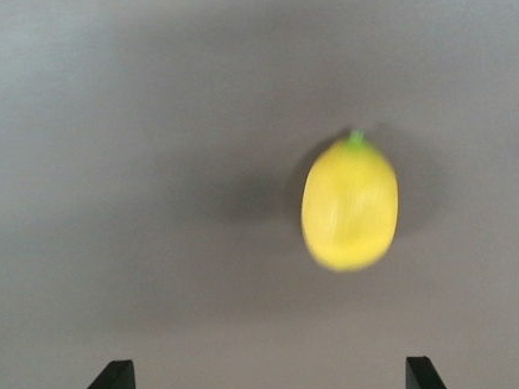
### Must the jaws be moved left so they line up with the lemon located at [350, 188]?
no

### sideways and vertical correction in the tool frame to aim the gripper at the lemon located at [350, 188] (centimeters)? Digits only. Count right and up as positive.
4.1, 5.2

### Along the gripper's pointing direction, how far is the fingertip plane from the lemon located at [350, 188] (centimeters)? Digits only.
11.6

